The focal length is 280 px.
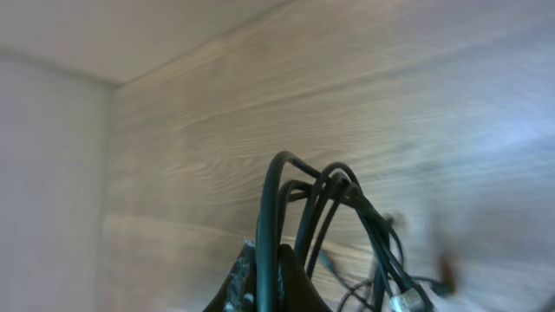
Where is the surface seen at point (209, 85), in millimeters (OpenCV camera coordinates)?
(-133, -140, 570)

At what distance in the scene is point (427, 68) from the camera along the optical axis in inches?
12.49

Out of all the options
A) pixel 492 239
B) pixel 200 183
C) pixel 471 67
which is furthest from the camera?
pixel 200 183

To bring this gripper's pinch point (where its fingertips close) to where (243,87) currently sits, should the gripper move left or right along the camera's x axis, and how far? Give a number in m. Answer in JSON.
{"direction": "left", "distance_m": 0.057}

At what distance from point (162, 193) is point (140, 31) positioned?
0.344 m

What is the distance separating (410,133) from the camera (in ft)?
1.055

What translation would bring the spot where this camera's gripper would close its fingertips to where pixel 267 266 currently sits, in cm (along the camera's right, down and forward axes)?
(-0.2, -0.5, -2.1)

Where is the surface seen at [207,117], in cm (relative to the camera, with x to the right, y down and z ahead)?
(-13.4, -7.4, 56.0)

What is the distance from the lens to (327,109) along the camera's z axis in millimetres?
393

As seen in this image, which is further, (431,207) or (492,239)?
(431,207)

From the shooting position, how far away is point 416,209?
30.8cm

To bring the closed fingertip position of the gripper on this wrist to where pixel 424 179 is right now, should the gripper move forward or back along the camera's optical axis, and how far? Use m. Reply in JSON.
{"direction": "forward", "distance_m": 0.212}

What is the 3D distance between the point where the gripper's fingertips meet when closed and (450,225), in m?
0.266

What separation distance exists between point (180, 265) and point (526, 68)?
604 millimetres

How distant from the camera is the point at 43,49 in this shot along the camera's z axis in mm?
639

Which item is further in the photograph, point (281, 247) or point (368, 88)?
point (368, 88)

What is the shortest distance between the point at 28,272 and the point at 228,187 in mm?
607

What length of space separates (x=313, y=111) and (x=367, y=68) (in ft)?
0.302

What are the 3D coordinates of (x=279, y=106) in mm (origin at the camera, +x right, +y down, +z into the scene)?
(7, -77, 447)

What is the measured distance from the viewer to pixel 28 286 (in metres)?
0.688

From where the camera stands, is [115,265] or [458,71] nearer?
[458,71]

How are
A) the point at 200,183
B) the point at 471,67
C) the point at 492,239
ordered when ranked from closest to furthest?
the point at 492,239
the point at 471,67
the point at 200,183

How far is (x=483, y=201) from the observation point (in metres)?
0.273

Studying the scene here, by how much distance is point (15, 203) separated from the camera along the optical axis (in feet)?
2.237

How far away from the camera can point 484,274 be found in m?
0.266

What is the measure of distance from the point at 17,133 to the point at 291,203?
735mm

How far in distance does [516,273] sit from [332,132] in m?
0.237
